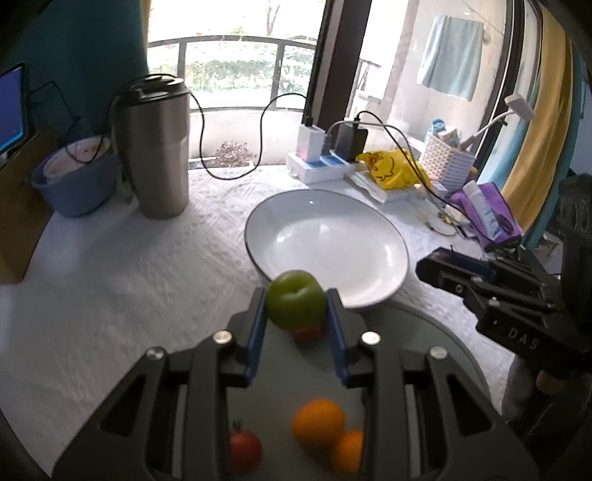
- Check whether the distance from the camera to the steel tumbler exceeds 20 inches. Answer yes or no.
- no
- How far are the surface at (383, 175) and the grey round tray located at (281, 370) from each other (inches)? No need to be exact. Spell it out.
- thirteen inches
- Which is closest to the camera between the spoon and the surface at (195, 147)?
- no spoon in this image
